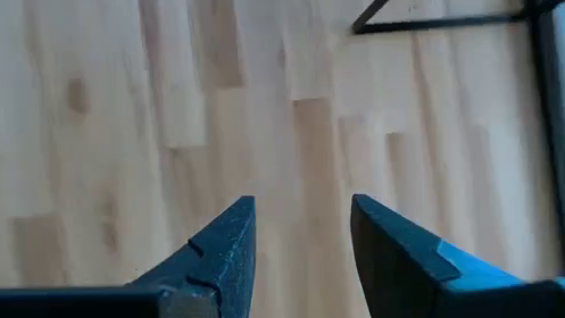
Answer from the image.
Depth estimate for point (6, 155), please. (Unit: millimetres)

Its depth is about 314 mm.

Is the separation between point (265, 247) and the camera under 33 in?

Yep

